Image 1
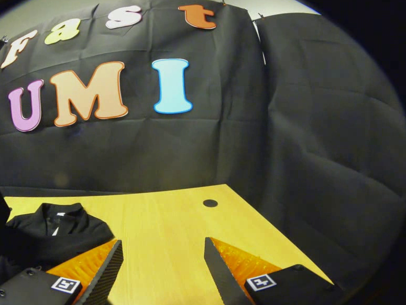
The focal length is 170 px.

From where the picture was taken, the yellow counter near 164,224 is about 46.2 centimetres away.
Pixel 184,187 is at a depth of 81.6 centimetres.
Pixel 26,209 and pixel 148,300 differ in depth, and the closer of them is pixel 148,300.
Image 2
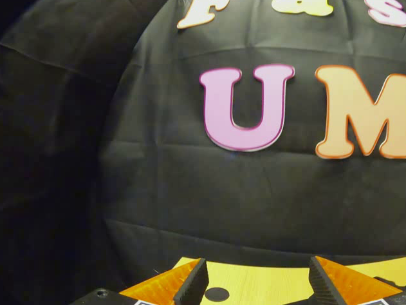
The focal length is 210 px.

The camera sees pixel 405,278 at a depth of 20.6 centimetres.
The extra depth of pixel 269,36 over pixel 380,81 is 17.3 centimetres.
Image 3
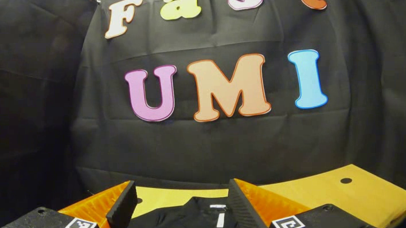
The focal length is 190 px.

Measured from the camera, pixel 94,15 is 92.4 centimetres away.
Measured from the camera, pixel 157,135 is 83.6 centimetres away.
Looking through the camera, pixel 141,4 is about 85.8 centimetres away.
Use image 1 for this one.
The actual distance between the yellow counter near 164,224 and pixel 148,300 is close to 28.6 centimetres.
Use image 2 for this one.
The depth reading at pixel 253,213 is 55.8 centimetres.
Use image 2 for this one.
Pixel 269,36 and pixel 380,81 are 38.9 centimetres apart.
